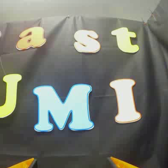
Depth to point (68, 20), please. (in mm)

1035 mm

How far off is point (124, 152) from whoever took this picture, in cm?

68.5 cm

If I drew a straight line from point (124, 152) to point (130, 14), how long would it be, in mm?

2502 mm

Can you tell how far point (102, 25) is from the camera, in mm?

1025 mm

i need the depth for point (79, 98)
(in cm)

79.1 cm

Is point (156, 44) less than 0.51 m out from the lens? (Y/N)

N

